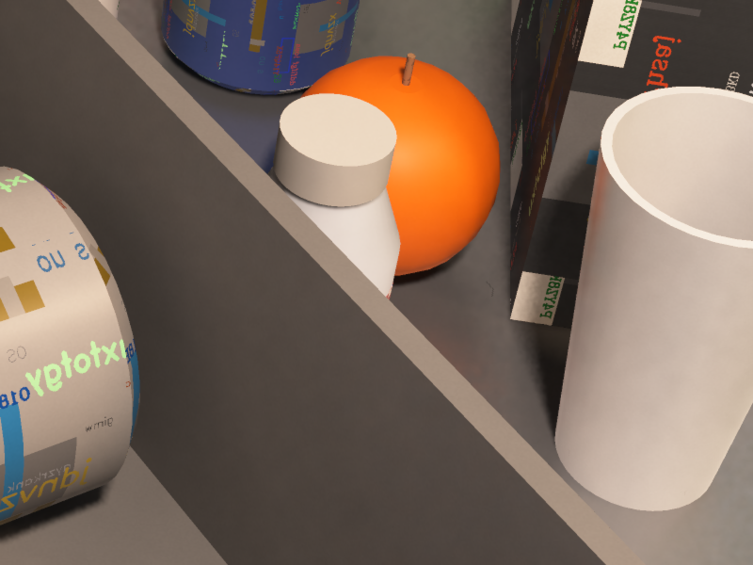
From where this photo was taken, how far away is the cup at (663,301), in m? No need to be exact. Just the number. 0.61
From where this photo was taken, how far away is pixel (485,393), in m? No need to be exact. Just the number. 0.69
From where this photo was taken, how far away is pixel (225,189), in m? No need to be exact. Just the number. 0.56
